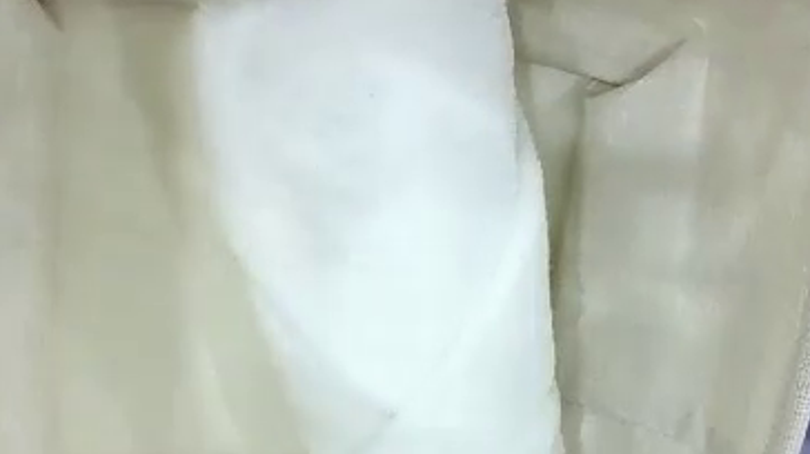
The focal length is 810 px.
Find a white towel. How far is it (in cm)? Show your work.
Location: (401, 306)
Edge pixels: (262, 333), (548, 277)
Size in the image = √((548 − 262)² + (333 − 277)²) = 291 px
Actual size ≈ 7.7 cm
Distance = focal length × actual size / size in the image = 810 × 7.7 / 291 = 21.4 cm
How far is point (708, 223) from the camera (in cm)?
23.9
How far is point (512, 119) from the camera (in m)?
0.199
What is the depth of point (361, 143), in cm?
18.2
